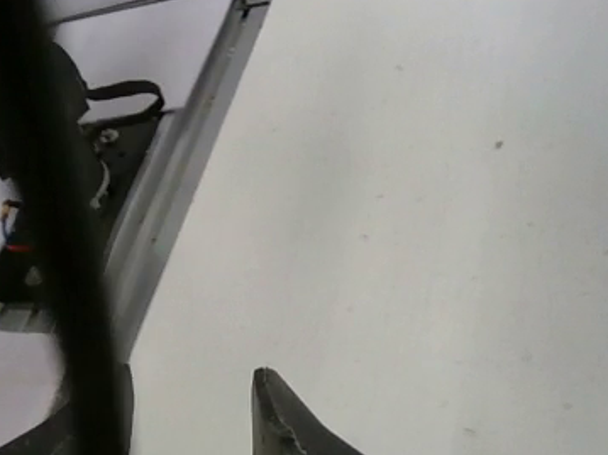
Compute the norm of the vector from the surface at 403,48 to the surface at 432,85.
It's about 5.8 centimetres.

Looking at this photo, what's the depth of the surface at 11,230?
Depth: 50.2 centimetres.

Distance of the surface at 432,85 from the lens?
It's about 50.3 centimetres away.

